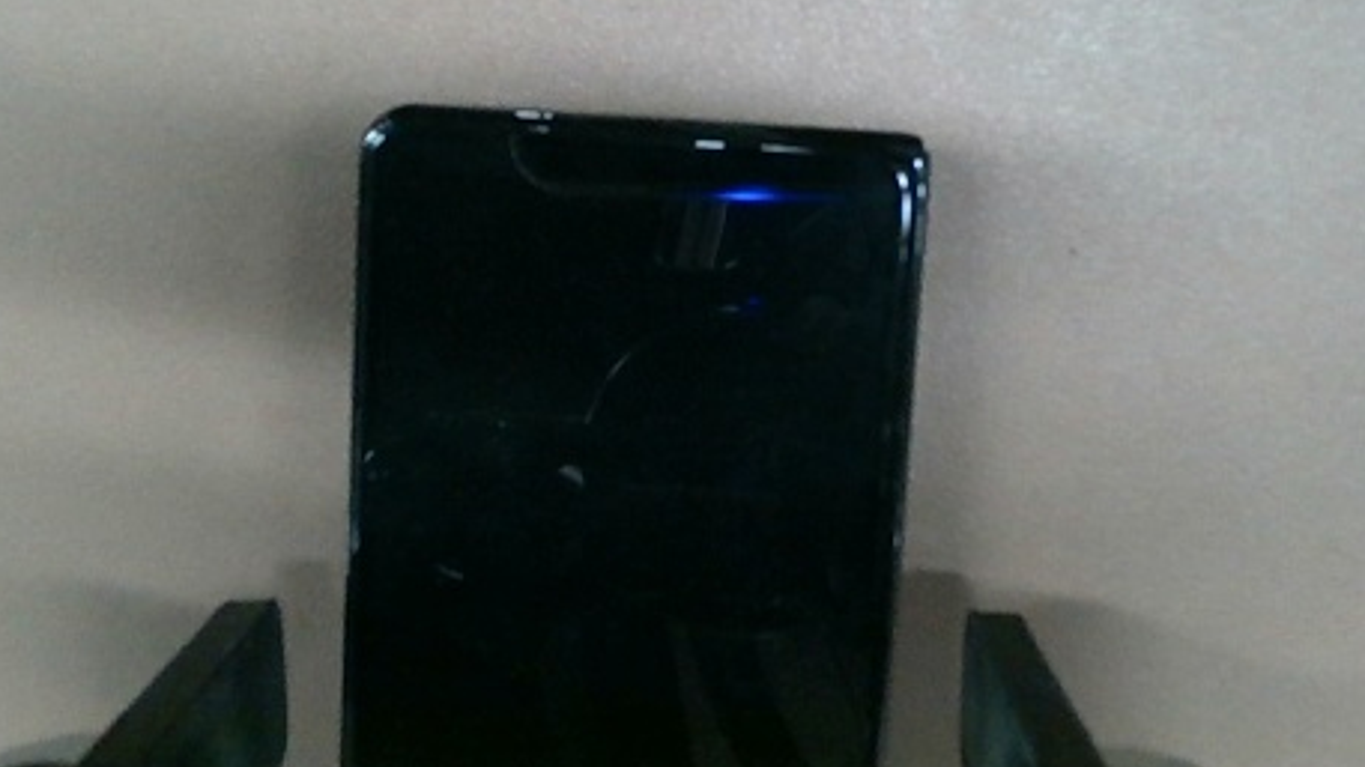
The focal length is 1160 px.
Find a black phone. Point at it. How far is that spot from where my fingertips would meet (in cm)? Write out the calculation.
Where the fingertips would meet: at (633, 634), depth ≈ 16.4 cm
Black phone: at (637, 326), depth ≈ 13.7 cm
Forward = object depth - fingertip depth = 13.7 - 16.4 = -2.7 cm
Right of the fingertips ≈ 0.2 cm
Down from the fingertips ≈ -4.6 cm
Distance = sqrt(forward^2 + right^2 + down^2) = sqrt((-2.7)^2 + 0.2^2 + (-4.6)^2) = 5.3 cm
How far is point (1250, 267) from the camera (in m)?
0.152
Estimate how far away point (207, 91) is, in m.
0.156
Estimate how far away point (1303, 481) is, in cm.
15.4
